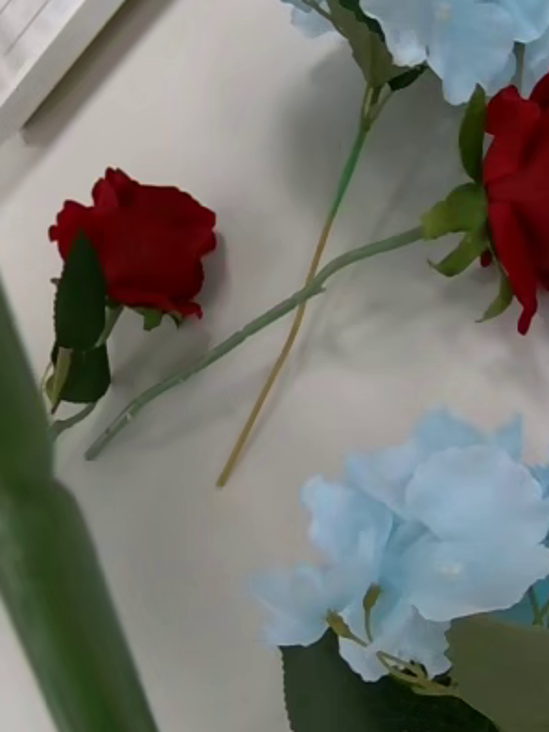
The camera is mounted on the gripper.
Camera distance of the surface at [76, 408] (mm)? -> 417 mm
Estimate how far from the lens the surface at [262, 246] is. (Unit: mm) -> 384 mm
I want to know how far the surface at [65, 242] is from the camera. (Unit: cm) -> 37.2 cm
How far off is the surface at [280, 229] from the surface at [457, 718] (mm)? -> 255 mm
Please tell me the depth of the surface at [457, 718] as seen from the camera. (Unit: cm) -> 19.7 cm
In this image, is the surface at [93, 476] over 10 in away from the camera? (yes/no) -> yes
